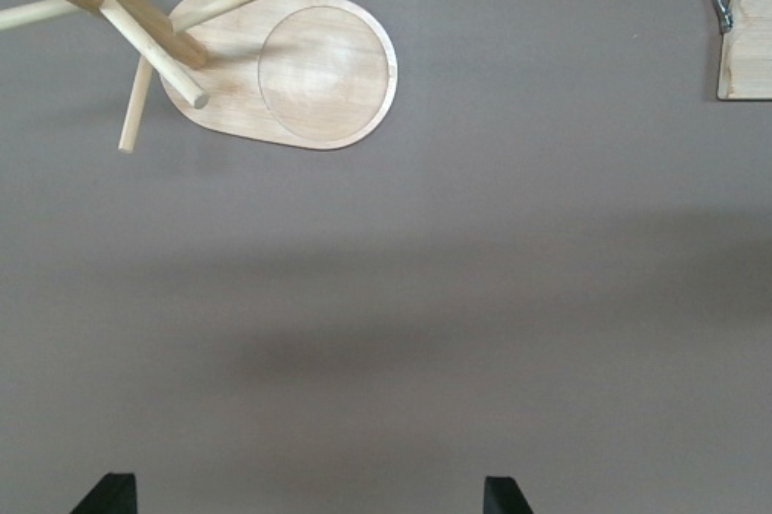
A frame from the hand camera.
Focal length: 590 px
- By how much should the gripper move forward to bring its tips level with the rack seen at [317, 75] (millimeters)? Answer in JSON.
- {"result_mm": 392}
